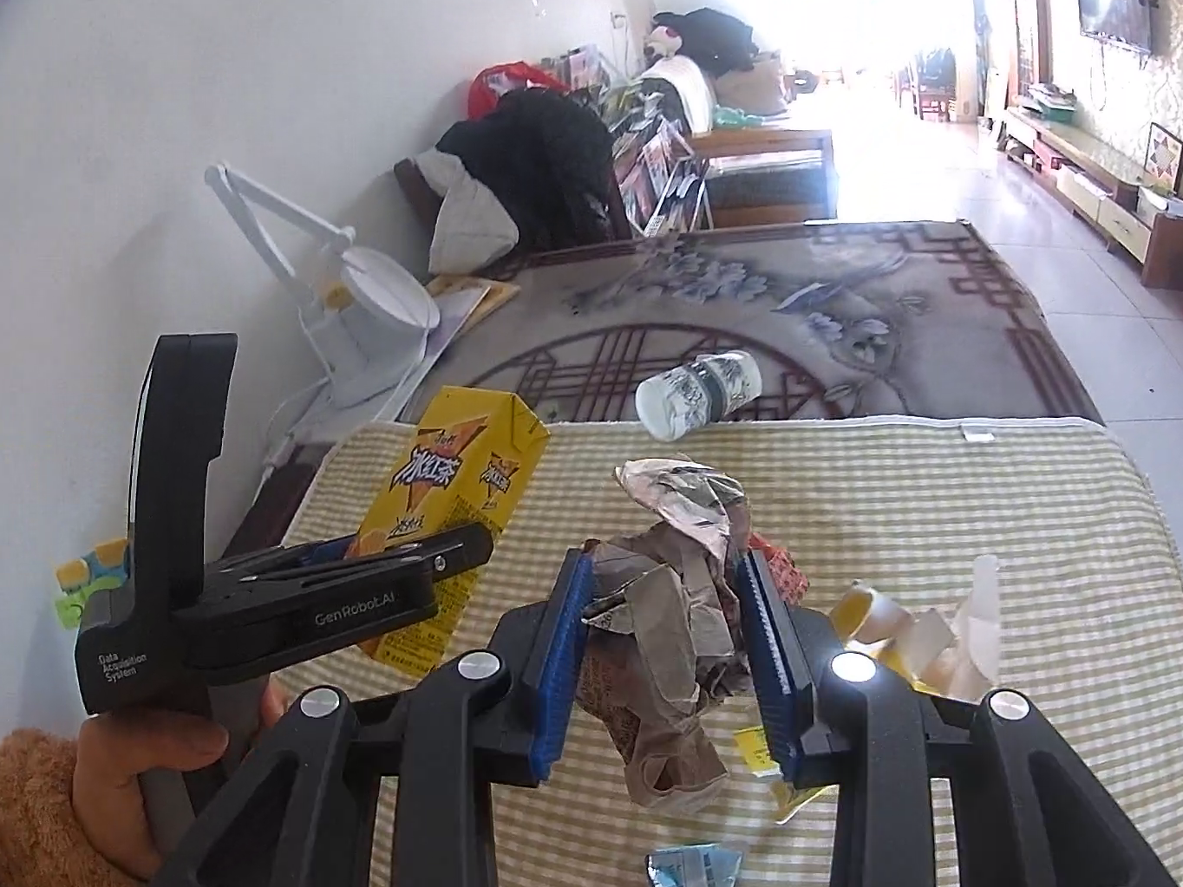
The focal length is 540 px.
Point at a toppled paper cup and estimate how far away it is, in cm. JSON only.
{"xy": [697, 394], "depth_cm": 40.6}
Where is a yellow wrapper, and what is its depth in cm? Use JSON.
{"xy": [905, 632], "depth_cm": 18.2}
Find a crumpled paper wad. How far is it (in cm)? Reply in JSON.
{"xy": [671, 615], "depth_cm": 11.0}
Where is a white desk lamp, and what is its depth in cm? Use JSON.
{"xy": [359, 320], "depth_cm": 57.0}
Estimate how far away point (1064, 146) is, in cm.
204.4
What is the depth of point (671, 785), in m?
0.102
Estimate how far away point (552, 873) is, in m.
0.212
